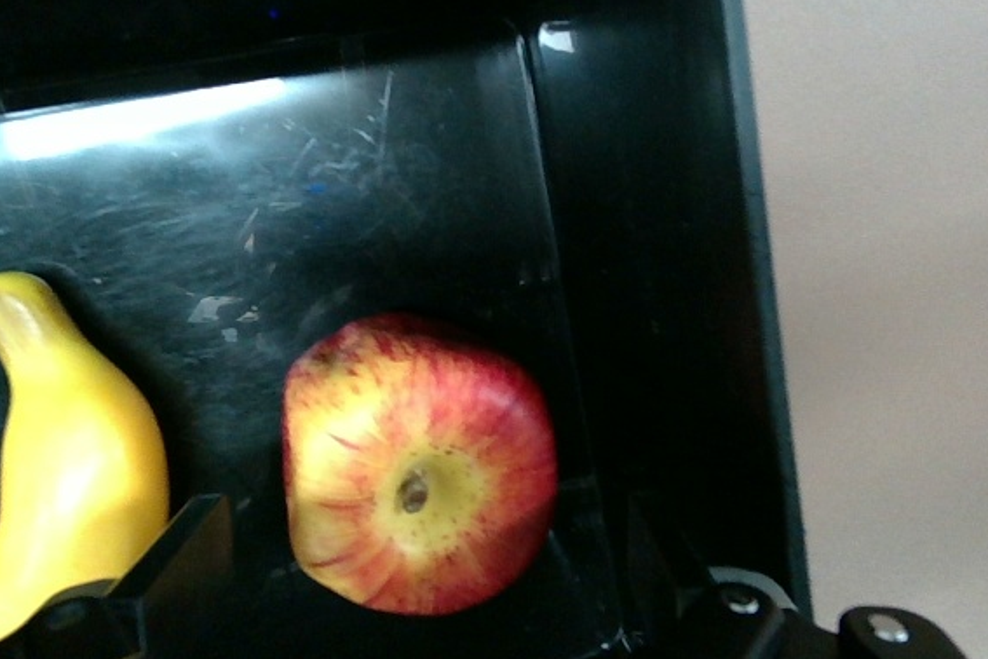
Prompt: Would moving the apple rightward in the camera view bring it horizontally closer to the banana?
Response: no

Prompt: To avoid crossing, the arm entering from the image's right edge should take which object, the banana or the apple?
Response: the apple

